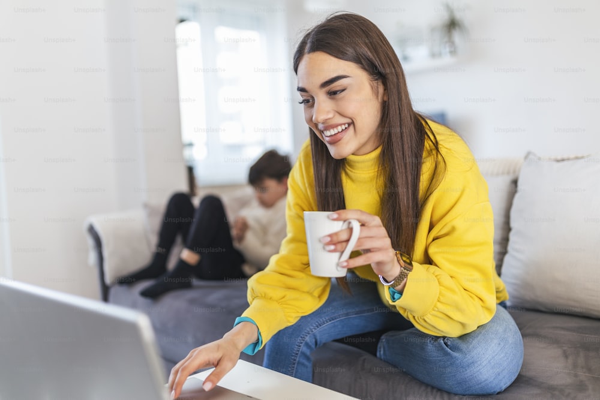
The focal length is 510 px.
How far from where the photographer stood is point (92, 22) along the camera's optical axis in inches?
107

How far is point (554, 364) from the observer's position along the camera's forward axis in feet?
3.71

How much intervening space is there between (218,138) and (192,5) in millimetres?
1022

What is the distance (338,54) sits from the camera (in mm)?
1010

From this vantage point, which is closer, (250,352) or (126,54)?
(250,352)

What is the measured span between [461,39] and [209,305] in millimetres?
2716

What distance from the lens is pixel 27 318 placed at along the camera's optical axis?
60 cm

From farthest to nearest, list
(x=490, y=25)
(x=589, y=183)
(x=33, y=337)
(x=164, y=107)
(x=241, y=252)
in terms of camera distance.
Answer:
(x=490, y=25), (x=164, y=107), (x=241, y=252), (x=589, y=183), (x=33, y=337)

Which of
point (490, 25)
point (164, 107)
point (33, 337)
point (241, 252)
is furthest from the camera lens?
point (490, 25)

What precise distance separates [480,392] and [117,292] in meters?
1.74

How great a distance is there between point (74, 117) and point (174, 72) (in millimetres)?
611

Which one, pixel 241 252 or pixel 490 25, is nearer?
pixel 241 252

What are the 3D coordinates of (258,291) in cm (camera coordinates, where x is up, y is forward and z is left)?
(-20, 112, 9)

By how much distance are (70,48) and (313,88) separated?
6.86ft

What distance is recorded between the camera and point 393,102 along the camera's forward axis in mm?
1064

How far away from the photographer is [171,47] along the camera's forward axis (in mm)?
2904

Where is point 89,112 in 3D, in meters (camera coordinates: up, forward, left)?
(0.47, 2.72, 1.12)

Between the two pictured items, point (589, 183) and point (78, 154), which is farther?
point (78, 154)

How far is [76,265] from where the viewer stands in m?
2.69

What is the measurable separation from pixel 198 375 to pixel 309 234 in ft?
1.08

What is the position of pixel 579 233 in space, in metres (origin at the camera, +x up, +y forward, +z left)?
(-0.09, 1.38, -0.75)

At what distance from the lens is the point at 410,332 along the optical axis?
113cm

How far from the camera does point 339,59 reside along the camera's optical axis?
1012 mm
